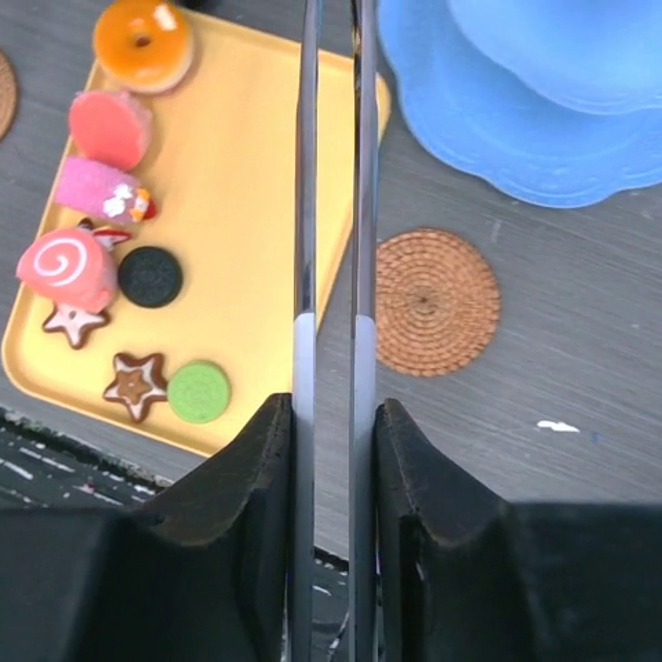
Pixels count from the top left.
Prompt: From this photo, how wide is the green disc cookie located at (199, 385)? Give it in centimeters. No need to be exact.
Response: About 4 cm, judging by the image.

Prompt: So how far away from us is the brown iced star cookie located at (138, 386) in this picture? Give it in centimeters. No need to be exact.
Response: The depth is 43 cm.

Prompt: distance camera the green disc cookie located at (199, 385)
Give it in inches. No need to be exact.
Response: The green disc cookie located at (199, 385) sits about 17 in away.

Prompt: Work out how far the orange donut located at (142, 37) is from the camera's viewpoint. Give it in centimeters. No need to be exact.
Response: Somewhere near 42 cm.

